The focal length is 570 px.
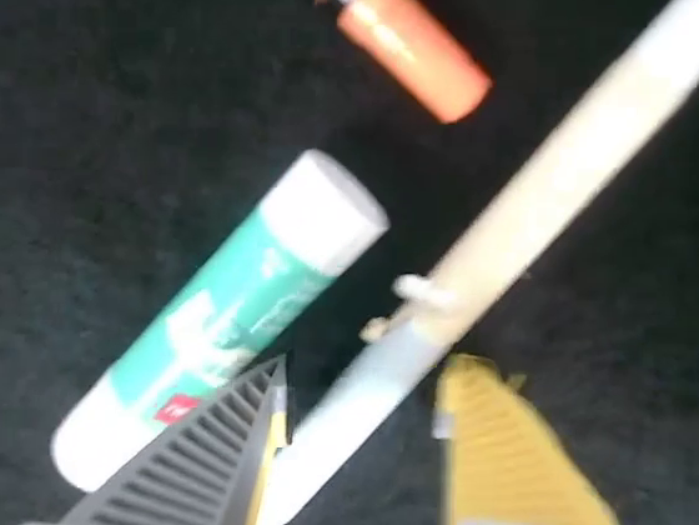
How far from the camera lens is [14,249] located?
148 mm

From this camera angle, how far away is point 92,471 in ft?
0.484

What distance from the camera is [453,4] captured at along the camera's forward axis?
0.127m

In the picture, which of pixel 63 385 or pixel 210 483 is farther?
pixel 63 385

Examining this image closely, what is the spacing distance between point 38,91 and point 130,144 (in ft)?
0.083

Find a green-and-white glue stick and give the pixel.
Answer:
[226,330]

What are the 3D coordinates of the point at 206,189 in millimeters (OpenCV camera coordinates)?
(-36, -18, 140)

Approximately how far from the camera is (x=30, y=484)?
0.570 ft

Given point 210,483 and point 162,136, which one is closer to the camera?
point 210,483

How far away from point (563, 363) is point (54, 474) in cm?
15.4

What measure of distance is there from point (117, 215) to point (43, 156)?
0.076 ft

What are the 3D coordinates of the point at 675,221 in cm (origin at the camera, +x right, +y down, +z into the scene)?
(7.7, -1.0, 13.9)

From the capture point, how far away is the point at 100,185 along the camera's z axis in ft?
0.463

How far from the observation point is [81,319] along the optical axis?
6.02 inches

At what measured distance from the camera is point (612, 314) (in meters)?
0.147

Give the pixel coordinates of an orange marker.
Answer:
(415, 45)

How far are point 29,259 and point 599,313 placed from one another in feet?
0.491

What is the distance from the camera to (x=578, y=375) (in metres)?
0.153

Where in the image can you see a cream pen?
[524, 218]
